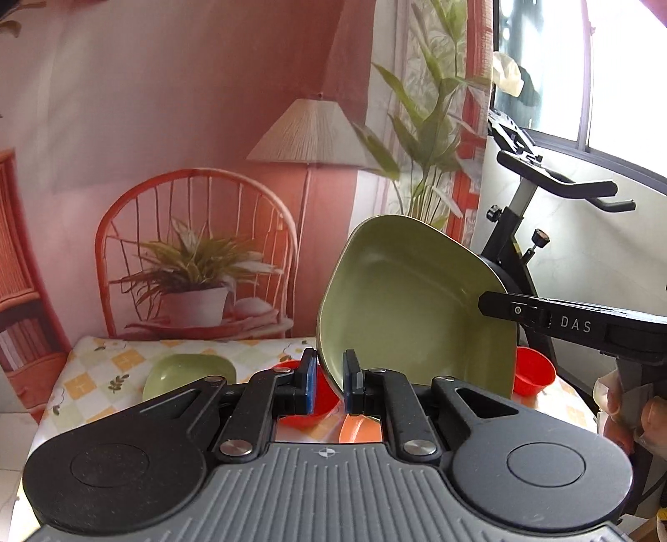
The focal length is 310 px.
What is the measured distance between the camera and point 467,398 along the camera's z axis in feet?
0.27

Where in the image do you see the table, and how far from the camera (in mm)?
(84,375), 428 mm

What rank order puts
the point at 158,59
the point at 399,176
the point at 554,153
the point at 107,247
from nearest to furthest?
the point at 158,59, the point at 107,247, the point at 399,176, the point at 554,153

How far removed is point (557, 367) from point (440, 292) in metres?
0.83

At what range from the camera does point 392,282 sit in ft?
0.71

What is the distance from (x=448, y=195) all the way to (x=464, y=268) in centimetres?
60.4

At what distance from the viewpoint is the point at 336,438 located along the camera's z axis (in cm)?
41.6

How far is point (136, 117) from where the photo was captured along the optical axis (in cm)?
38.9

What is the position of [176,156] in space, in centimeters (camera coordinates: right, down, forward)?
(-25.6, -21.2, 45.5)

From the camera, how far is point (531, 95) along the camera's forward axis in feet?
3.32

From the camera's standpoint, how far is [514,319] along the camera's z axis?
18.7 cm

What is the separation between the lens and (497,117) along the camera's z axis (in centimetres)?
76.8

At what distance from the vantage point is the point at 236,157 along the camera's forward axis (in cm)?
50.5

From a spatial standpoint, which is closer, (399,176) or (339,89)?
(339,89)

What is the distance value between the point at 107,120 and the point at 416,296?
0.53 metres

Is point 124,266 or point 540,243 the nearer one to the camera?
point 124,266

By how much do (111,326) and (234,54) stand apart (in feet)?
1.96

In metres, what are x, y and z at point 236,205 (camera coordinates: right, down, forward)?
(-0.169, -0.141, 0.553)
